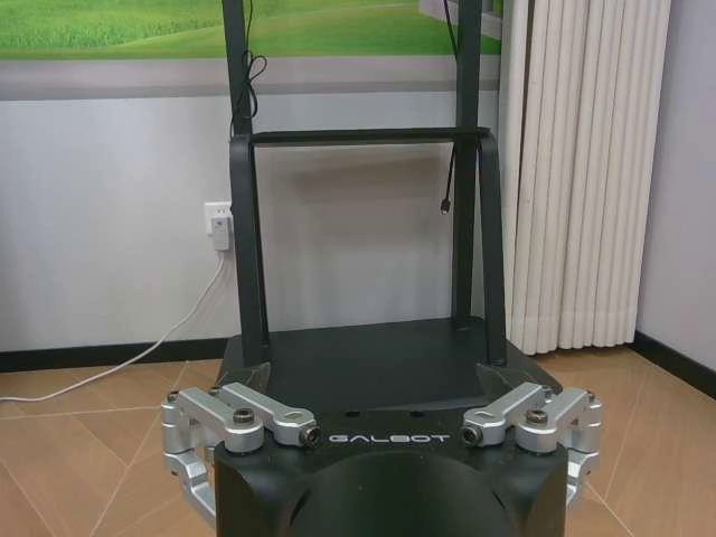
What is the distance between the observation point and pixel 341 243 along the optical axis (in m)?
1.167

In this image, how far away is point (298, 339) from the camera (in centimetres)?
111.4

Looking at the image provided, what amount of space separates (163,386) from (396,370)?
22.13 inches

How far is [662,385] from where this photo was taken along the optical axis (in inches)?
40.12

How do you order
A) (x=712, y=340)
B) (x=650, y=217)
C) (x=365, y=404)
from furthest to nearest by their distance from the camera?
(x=650, y=217) > (x=712, y=340) > (x=365, y=404)

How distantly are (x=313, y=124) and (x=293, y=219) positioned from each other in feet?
0.798

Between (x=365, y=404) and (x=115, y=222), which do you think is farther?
(x=115, y=222)

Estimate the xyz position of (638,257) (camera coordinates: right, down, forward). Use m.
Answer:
(0.731, -0.036, 1.110)

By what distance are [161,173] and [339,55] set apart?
0.522m

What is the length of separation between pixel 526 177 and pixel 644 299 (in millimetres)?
482

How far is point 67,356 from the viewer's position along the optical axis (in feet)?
3.804

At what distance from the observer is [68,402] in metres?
1.008

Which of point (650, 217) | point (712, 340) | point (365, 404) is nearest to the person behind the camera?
point (365, 404)

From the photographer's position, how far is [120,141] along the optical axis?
3.431 feet

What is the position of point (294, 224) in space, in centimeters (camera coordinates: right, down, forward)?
(-15.0, -12.4, 114.1)

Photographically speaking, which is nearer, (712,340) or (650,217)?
(712,340)

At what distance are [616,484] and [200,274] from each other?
1005 millimetres

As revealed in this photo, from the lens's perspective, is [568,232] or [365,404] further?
[568,232]

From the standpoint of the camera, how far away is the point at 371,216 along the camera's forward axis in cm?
115.7

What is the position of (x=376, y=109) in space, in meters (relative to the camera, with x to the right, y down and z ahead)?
(0.060, -0.407, 1.091)

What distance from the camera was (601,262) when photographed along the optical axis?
3.607 ft

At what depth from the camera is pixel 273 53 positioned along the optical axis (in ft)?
3.387

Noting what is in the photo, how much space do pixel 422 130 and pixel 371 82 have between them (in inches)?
12.64
